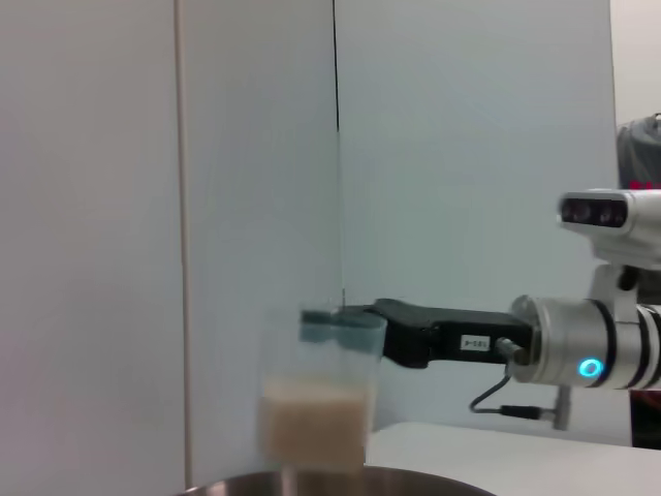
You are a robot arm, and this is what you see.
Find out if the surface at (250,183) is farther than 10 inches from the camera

yes

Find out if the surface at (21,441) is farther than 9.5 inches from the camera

yes

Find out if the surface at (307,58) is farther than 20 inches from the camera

yes

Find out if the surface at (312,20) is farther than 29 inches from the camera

yes

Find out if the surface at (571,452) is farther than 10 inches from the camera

yes

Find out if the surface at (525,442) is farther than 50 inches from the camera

no

